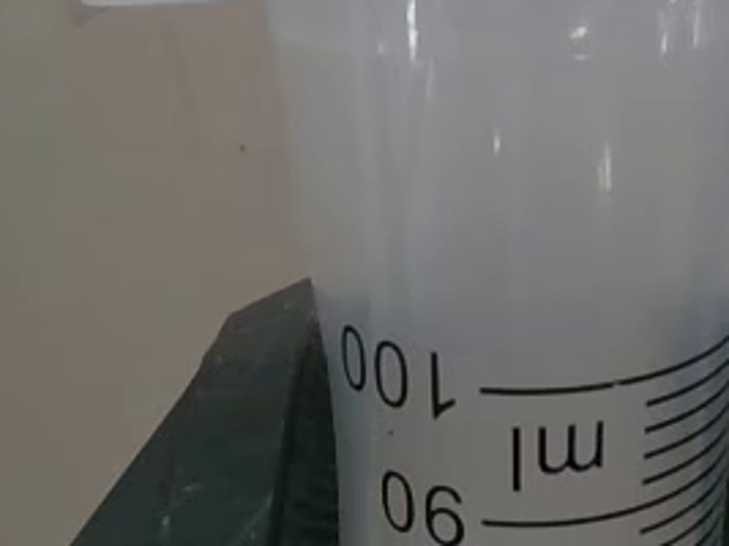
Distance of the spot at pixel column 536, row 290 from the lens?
2.8 inches
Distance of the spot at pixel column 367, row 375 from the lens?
3.1 inches
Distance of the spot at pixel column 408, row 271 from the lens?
2.9 inches
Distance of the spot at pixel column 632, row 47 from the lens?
2.7 inches
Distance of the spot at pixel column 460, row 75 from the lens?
2.7 inches
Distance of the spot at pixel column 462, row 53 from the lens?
2.7 inches
